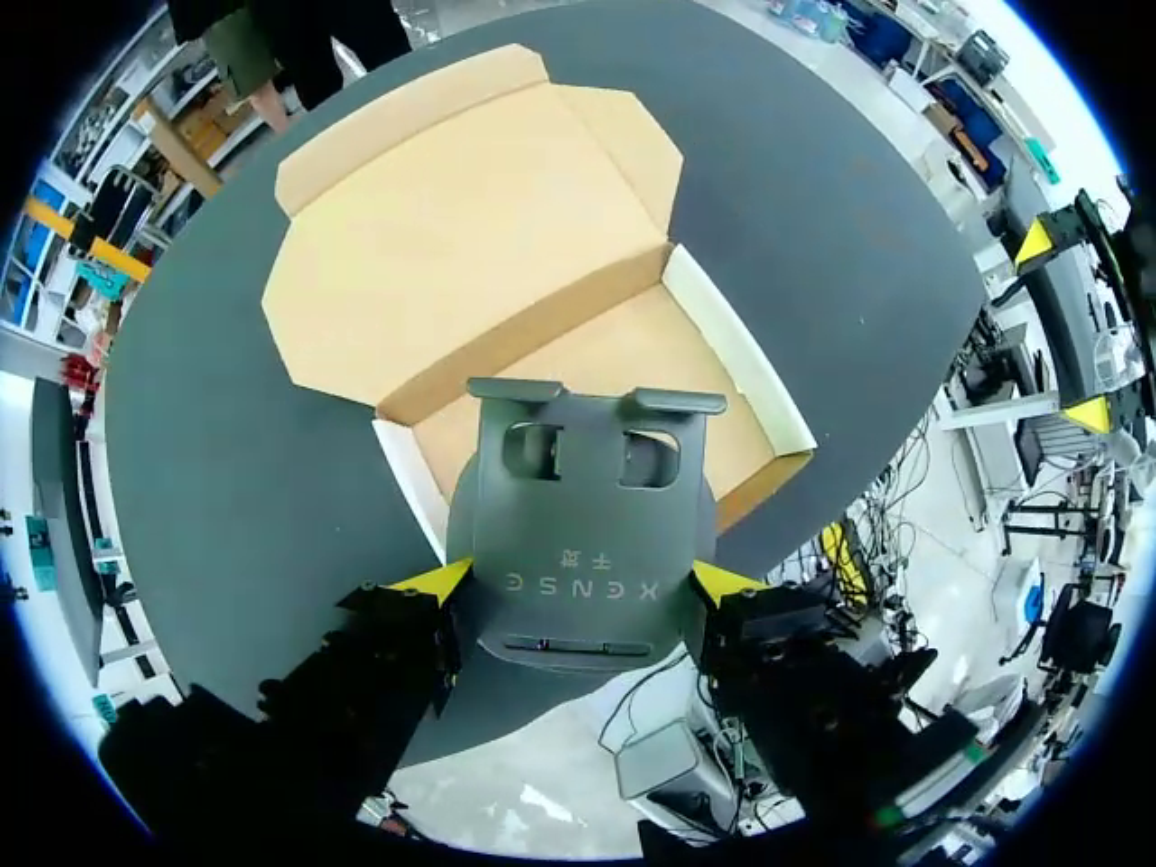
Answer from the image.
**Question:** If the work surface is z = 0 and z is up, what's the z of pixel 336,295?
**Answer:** Roughly 0.061 meters

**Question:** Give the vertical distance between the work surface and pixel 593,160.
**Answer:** Roughly 0.060 meters

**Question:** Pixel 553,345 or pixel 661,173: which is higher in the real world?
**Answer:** Pixel 661,173

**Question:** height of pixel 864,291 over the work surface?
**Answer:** Roughly 0.000 meters

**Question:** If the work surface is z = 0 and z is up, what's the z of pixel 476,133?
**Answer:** Roughly 0.071 meters

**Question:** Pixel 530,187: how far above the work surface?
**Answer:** Roughly 0.059 meters

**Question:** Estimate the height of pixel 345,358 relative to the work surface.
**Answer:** Roughly 0.051 meters

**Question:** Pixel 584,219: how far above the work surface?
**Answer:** Roughly 0.050 meters

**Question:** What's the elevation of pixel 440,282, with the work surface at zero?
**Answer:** Roughly 0.052 meters

